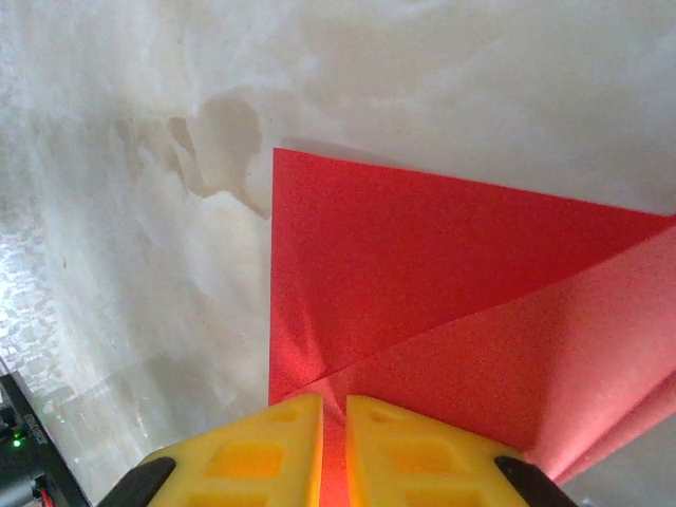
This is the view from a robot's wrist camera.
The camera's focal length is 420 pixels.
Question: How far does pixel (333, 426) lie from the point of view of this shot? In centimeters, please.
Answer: 10 cm

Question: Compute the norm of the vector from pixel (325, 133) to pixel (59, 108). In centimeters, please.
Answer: 15 cm

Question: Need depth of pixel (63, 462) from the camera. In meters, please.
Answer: 0.33 m

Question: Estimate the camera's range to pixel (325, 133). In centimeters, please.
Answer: 8 cm

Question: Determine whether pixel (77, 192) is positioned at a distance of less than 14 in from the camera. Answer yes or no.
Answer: Yes

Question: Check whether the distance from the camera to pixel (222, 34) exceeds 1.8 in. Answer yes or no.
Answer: Yes

